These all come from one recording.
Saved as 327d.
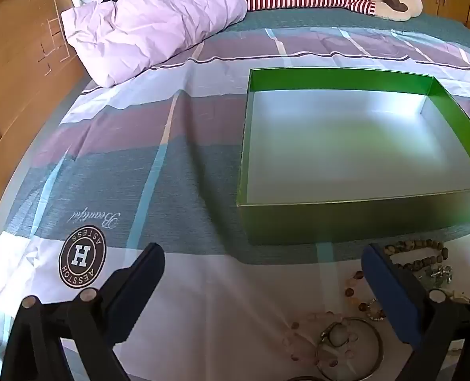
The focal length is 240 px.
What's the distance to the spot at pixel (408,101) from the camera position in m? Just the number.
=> 0.277
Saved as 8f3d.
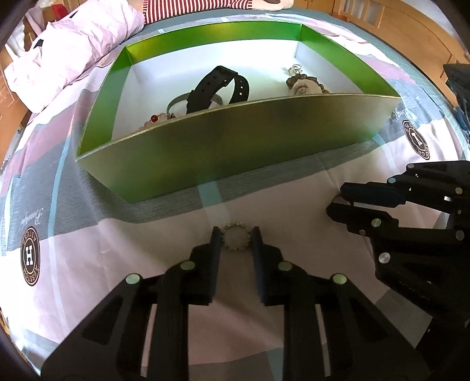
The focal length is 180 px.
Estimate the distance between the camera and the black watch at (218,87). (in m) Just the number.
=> 0.114
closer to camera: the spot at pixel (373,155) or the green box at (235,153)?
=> green box at (235,153)
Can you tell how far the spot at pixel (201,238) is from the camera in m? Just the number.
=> 0.125
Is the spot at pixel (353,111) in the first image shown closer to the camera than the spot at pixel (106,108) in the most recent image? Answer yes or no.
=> no
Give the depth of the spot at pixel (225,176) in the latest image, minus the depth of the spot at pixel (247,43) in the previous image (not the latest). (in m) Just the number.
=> -0.370
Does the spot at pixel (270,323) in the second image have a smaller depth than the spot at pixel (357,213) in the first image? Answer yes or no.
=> yes
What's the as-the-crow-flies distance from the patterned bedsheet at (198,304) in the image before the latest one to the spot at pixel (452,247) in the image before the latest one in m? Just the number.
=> 0.260
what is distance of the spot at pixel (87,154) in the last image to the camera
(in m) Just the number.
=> 0.073
